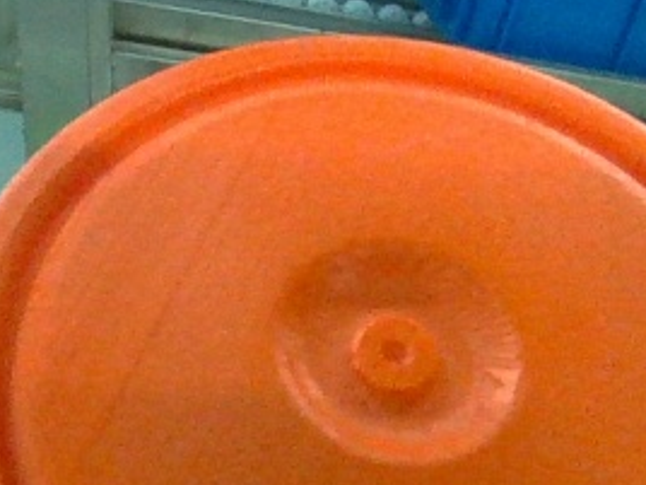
From the look of it, the orange lid at (401,421) is 66 millimeters from the camera.
The spot at pixel (386,360) has a depth from the camera of 67 millimeters.
Along the camera's viewing axis, the spot at pixel (348,312) is 67 millimeters out.
As the crow flies, the spot at pixel (423,232) to the spot at pixel (386,360) is 9 millimeters.
The real-world distance between the orange lid at (401,421) and the spot at pixel (8,437) is approximately 26 millimeters.
